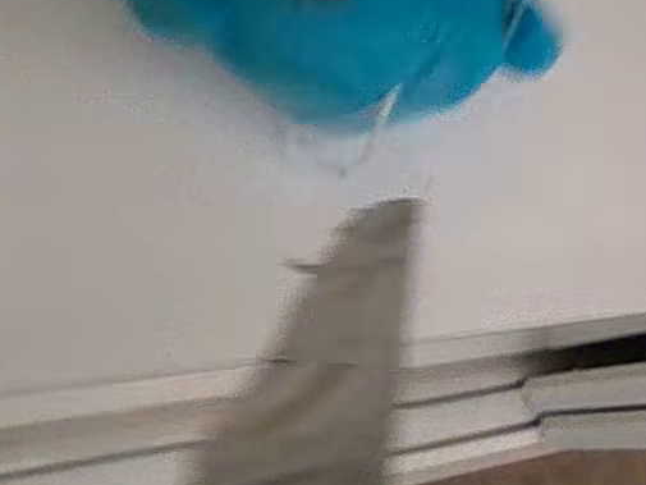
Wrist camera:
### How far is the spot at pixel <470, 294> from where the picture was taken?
11in

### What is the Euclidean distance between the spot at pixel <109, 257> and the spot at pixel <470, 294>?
5in

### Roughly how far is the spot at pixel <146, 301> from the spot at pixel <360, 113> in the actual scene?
3in

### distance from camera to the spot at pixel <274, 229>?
10in

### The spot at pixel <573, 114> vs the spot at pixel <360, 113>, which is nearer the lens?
The spot at pixel <360, 113>

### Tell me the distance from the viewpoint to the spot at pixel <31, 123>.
10in

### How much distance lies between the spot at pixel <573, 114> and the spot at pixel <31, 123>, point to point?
8in

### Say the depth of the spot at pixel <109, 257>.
10in

